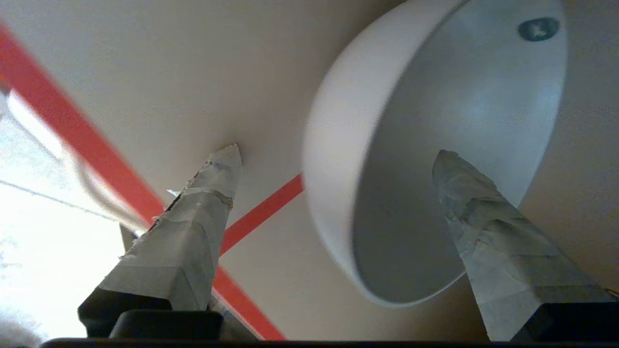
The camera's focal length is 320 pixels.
Which is more close to camera, the spot at (75, 246) or the spot at (10, 199)?
Answer:
The spot at (10, 199).
How far does the spot at (40, 237) lie from the point of view of this shot? Answer in inches. No need to be exact. Say it as you would aloud.
Answer:
Twenty-one inches.
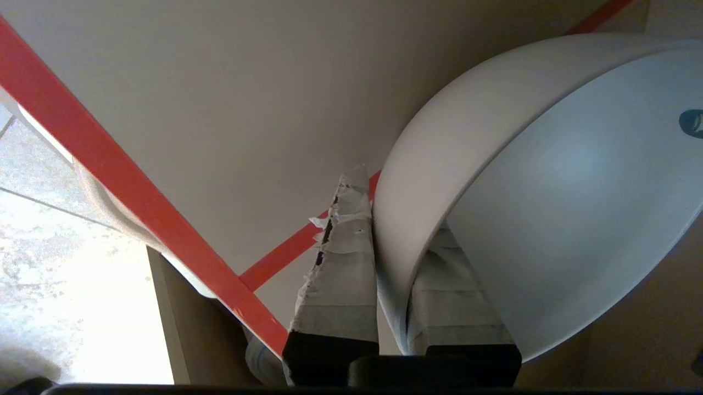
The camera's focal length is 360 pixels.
How far does the spot at (145, 311) lie from the point of view of this shot? Answer in inches. No need to be exact. Say it as you would aloud.
Answer:
Twenty-six inches.
